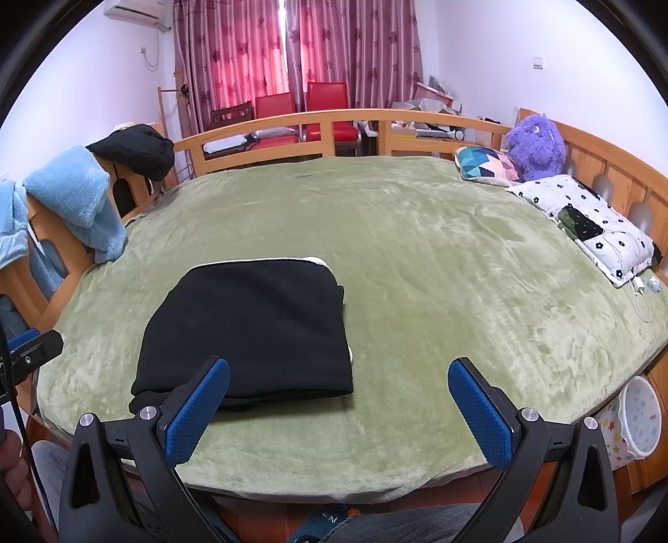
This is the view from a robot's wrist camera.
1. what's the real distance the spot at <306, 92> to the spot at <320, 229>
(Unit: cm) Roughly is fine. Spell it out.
One hundred ninety-seven centimetres.
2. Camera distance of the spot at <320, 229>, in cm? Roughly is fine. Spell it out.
Sixty-four centimetres.
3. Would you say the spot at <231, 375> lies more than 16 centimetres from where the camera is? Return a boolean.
True
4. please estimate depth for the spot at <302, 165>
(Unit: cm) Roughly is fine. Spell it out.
One hundred five centimetres.
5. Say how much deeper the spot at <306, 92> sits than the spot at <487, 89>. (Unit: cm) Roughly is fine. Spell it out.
Fifty-nine centimetres.
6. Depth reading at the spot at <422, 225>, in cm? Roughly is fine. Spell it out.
Sixty-three centimetres.
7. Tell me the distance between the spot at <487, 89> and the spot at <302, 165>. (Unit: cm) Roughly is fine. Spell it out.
One hundred fifty-two centimetres.
